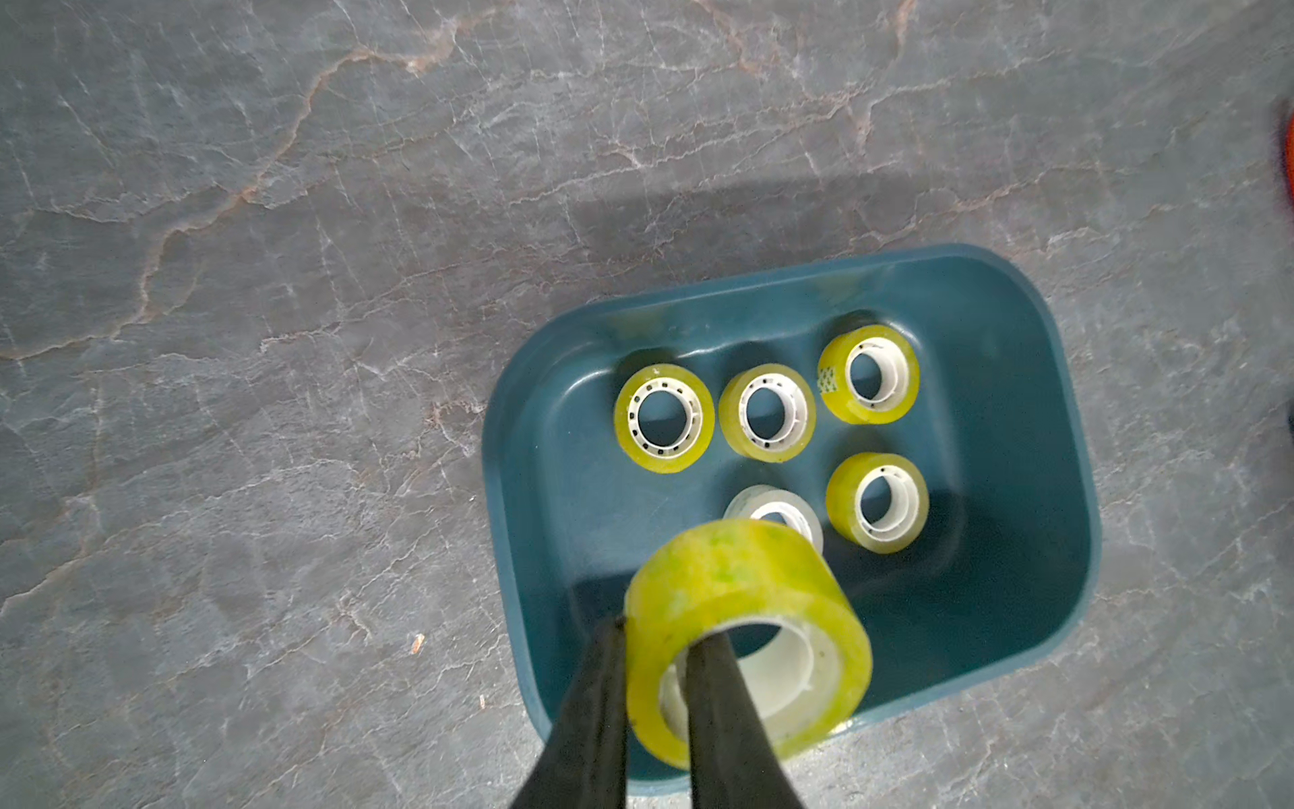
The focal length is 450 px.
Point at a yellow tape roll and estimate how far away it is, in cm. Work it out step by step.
Location: (775, 377)
Edges: (748, 370), (787, 459)
Apparent size = √((787 − 748)² + (459 − 370)²) = 97 px
True size ≈ 4.6 cm
Depth = focal length × true size ÷ apparent size = 450 × 4.6 ÷ 97 = 21.3 cm
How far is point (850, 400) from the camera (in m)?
0.23
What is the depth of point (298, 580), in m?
0.20
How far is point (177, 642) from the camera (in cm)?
19.5
